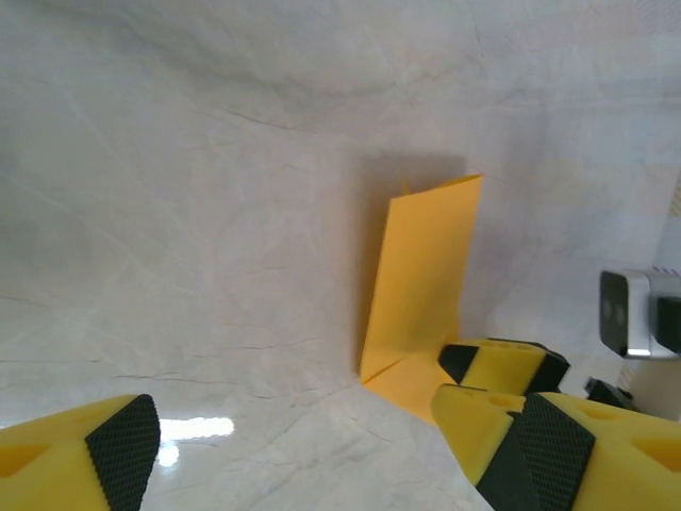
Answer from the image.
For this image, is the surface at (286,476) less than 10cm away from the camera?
No
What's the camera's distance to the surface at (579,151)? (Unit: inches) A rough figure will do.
Approx. 14in
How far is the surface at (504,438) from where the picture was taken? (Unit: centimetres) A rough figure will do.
Approx. 17cm
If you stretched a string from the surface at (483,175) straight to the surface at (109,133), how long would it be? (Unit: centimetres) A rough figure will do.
Approx. 21cm
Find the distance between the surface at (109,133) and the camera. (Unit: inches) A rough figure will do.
Approx. 5in
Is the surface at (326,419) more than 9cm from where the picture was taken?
Yes
